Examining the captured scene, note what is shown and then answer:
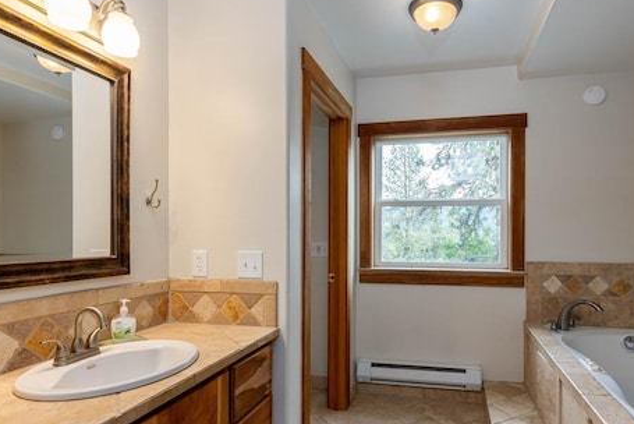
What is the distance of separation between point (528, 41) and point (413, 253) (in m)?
1.60

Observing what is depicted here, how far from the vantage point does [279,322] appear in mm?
1773

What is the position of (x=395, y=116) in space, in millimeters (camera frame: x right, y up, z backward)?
(601, 715, -3000)

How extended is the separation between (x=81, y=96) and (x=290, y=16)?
0.92 metres

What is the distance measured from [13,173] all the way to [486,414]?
106 inches

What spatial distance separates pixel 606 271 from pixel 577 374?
1.17m

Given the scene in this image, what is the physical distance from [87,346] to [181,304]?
52cm

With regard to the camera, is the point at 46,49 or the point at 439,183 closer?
the point at 46,49

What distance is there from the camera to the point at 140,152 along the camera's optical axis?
1.85 meters

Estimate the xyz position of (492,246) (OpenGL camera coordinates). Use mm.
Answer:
(1304, -253, -2813)

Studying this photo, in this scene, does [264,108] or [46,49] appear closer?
[46,49]

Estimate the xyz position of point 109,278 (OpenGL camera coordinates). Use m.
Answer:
(-0.82, -0.27, -1.69)

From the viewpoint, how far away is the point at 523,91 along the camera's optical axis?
8.94ft

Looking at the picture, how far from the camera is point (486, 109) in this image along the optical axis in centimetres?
279

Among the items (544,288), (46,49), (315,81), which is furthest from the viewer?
(544,288)

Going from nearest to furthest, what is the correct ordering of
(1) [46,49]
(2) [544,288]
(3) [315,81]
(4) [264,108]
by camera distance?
(1) [46,49] → (4) [264,108] → (3) [315,81] → (2) [544,288]

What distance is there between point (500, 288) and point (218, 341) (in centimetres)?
201

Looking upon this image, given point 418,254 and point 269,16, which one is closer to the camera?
point 269,16

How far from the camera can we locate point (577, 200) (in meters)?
2.57

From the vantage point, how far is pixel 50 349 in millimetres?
1439

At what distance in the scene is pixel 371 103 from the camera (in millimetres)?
3070

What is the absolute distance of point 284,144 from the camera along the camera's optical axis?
179 cm

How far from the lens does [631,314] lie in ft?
7.91
